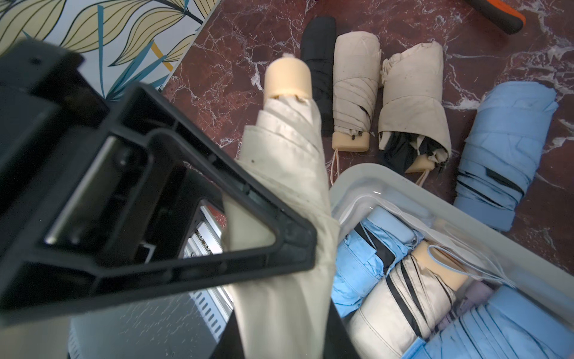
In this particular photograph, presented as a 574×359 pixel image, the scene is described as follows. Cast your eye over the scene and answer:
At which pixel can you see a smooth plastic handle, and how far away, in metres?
[288, 78], 0.091 metres

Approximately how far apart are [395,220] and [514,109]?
0.171m

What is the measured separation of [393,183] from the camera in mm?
165

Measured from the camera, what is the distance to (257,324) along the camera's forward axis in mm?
62

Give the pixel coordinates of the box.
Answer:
[357,183]

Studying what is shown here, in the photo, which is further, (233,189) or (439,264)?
(439,264)

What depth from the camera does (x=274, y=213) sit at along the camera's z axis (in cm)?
6.8

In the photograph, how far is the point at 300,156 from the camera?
0.080 meters

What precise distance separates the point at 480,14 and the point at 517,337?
370mm

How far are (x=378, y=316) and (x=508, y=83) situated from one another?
0.968ft

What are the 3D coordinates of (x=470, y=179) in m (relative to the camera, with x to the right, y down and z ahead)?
(0.227, 0.003, 0.242)

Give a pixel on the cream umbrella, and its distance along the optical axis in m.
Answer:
(286, 174), 0.077 m

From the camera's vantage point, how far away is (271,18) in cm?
42.1

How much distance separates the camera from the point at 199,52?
488mm

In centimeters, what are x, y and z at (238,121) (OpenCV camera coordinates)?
(-8.9, -10.7, 41.4)

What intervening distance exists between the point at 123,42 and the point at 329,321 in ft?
2.167

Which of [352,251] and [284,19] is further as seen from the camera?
[284,19]

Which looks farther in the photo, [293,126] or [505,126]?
[505,126]

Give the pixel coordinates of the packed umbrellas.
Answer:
(404, 298)

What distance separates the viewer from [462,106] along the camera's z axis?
27.8 centimetres

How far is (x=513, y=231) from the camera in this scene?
0.794 ft
